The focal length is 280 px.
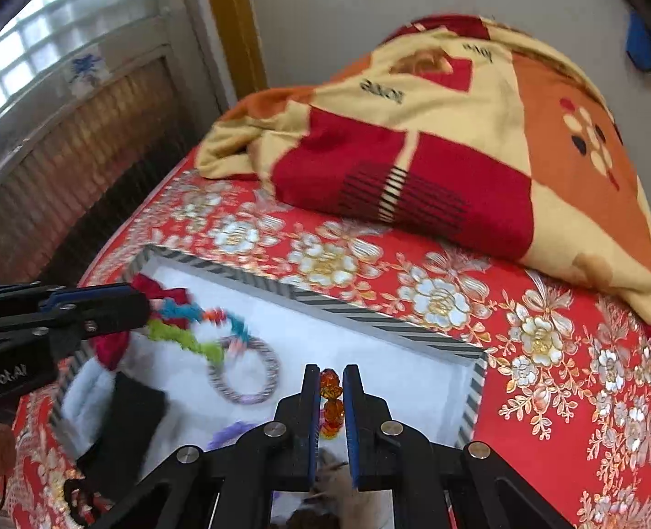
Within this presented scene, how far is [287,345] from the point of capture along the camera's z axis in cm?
21.1

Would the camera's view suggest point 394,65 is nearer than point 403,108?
No

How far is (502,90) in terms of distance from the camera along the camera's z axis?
268 mm

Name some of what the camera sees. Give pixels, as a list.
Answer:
- amber bead strand [332, 401]

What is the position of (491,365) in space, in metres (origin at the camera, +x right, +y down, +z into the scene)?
(0.134, 0.076, 0.187)

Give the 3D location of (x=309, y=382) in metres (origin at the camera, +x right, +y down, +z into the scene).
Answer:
(-0.006, 0.045, 0.101)

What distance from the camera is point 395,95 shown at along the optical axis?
289mm

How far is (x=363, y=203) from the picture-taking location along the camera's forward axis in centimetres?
26.2

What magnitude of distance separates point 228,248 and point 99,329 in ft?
0.64

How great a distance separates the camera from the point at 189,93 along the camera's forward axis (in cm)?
47.4

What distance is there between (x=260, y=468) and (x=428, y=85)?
0.38 metres

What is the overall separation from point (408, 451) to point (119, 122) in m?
0.59

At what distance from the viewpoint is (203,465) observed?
57mm

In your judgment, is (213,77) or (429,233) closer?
(429,233)

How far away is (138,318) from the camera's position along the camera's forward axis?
4.60 inches

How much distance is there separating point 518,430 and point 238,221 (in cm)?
34.0

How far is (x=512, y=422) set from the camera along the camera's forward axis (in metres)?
0.16
